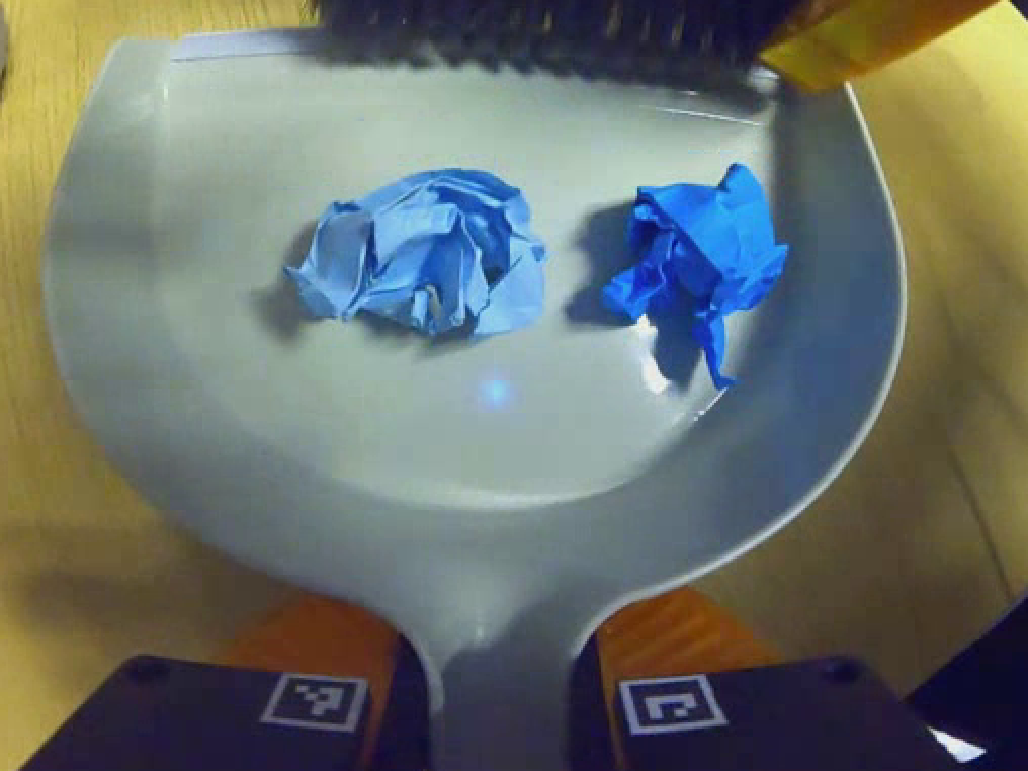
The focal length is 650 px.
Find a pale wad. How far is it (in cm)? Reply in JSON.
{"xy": [419, 253], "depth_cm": 15.0}
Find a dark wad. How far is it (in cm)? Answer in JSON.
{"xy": [697, 249], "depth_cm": 14.9}
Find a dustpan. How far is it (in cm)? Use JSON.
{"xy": [474, 423], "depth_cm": 15.0}
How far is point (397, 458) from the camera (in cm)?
14.5
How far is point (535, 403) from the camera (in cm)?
15.2
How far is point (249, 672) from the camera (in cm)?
7.7
